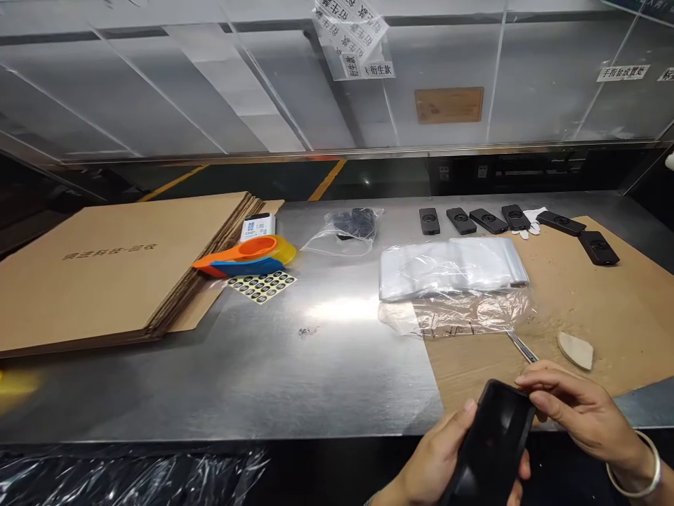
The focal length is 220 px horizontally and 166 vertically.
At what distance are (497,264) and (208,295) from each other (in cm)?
63.0

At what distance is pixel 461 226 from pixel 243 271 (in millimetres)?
530

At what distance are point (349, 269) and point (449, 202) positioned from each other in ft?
1.237

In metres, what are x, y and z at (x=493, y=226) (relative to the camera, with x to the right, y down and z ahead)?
(0.368, -0.093, 0.467)

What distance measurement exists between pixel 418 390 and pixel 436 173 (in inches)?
35.55

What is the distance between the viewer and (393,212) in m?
0.640

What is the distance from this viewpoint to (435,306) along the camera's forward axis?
1.299 feet

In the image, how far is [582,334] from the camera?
0.248 meters

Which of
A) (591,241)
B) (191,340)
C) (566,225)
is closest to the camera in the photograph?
(591,241)

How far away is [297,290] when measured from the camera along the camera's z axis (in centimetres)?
57.6

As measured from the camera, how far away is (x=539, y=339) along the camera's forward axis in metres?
0.276

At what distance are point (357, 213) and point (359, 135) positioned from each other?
0.242m

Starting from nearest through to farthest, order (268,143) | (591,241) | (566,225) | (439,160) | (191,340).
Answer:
(591,241)
(566,225)
(191,340)
(268,143)
(439,160)

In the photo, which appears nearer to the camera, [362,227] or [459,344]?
[459,344]

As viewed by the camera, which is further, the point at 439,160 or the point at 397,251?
the point at 439,160

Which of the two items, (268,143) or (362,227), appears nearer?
(362,227)

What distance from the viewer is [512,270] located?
34.9cm

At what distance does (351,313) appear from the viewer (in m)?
0.470

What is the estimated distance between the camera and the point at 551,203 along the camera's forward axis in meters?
0.464

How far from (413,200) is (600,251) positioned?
1.718 ft

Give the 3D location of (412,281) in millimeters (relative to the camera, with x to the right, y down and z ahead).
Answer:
(139, 77, 432)

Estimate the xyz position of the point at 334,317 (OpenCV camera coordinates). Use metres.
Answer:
(-0.003, 0.164, 0.479)

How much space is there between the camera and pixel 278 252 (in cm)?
63.6
